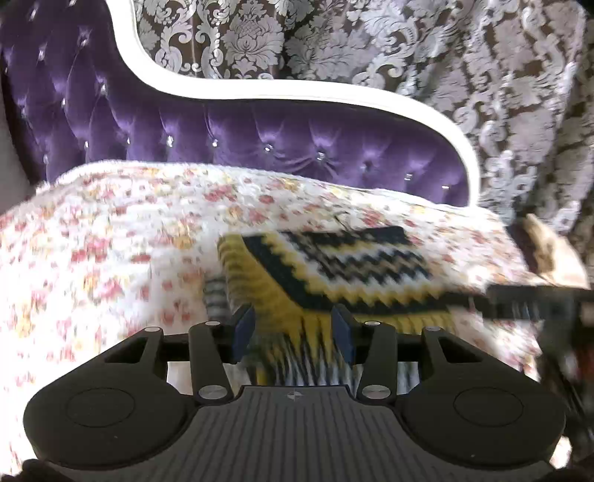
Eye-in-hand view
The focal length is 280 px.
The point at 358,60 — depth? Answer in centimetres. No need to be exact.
That's 41 cm.
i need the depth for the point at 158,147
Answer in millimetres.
Somewhere near 454 mm.
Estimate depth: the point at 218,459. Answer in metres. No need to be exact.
0.04 m or so.
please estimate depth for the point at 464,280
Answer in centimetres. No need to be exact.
That's 34 cm.
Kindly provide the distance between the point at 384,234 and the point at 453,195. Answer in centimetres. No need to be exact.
~33 cm
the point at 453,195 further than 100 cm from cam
No
